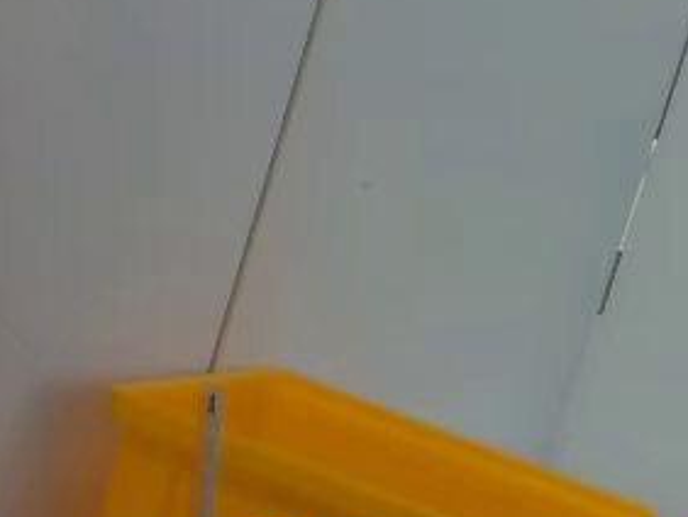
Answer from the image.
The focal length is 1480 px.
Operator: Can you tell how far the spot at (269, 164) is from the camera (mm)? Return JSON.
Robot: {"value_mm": 620}
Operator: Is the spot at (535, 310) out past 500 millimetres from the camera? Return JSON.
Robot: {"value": true}
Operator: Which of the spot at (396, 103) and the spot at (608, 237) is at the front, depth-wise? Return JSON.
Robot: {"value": "spot at (396, 103)"}
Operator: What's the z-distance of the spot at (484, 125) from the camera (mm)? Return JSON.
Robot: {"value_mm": 760}
